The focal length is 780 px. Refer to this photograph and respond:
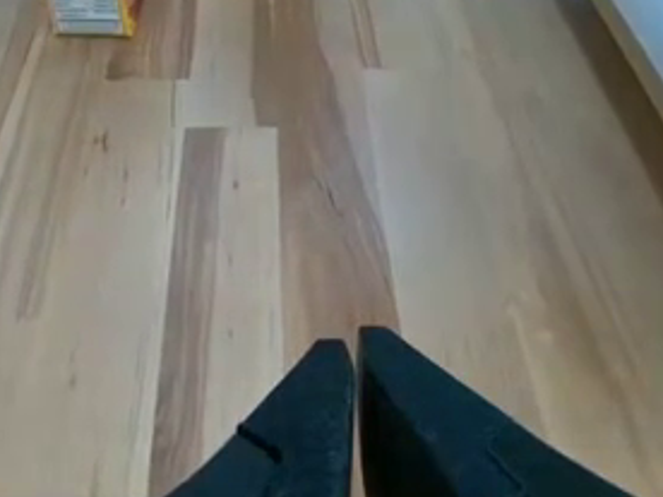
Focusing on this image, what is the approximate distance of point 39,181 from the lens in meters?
0.340

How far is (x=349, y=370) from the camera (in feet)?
0.299

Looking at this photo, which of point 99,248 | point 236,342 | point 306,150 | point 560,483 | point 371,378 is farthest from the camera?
point 306,150

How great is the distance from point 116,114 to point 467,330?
0.656ft

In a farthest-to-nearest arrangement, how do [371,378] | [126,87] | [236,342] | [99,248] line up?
[126,87]
[99,248]
[236,342]
[371,378]

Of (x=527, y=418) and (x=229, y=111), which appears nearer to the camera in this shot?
(x=527, y=418)

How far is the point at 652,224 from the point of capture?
0.344m

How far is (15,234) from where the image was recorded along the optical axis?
0.318 meters

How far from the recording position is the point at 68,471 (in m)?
0.249

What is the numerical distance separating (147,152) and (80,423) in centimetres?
14.2

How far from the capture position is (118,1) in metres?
0.403

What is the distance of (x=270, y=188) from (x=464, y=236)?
0.285 ft

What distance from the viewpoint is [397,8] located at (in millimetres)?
456

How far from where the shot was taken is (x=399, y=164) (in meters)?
0.361

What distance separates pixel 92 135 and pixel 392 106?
0.148 meters

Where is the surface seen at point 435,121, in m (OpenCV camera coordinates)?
(0.050, -0.063, 0.385)

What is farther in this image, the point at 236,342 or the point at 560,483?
the point at 236,342

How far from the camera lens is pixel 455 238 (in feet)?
1.088

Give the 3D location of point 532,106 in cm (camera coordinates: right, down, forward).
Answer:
(10.0, -7.1, 39.6)

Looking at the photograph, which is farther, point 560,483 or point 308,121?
point 308,121

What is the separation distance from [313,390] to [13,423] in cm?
21.0

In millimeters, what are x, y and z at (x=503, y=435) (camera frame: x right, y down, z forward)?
(16, 17, 74)

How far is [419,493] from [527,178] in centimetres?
30.1
